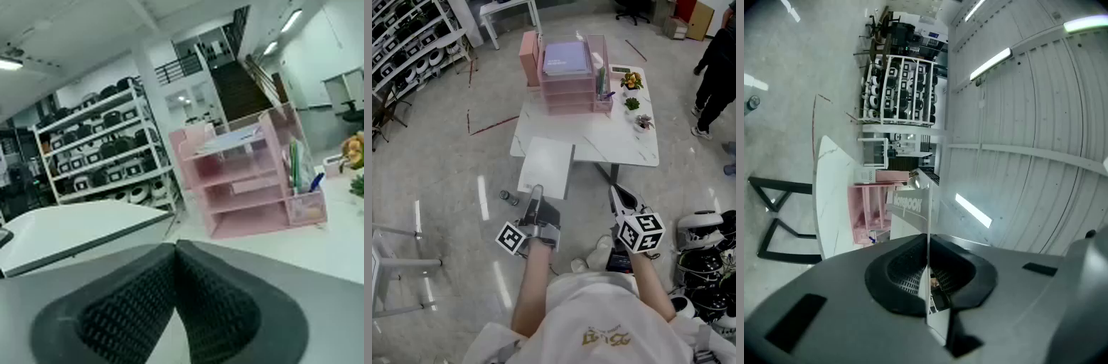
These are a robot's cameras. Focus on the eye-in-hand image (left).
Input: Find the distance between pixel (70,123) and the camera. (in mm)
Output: 3477 mm
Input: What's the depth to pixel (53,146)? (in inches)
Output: 140.7 in
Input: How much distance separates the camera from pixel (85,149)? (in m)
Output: 3.618 m
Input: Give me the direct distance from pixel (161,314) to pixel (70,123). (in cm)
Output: 396.8 cm
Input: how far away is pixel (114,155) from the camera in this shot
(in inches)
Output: 132.3 in
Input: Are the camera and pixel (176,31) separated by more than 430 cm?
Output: no
